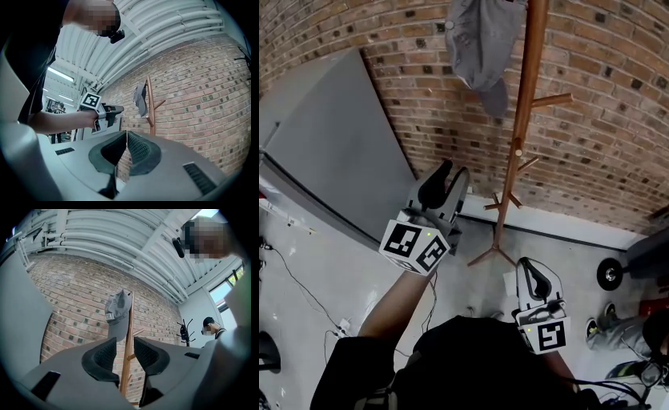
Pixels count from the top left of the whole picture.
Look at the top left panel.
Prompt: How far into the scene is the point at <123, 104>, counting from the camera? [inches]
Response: 40.6

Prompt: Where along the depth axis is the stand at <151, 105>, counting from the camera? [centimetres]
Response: 37.5

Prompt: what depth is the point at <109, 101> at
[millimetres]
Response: 1477

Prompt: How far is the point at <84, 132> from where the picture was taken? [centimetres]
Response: 48.7

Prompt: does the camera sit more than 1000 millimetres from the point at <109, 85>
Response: Yep

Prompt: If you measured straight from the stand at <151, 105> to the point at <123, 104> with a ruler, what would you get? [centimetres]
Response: 69.1

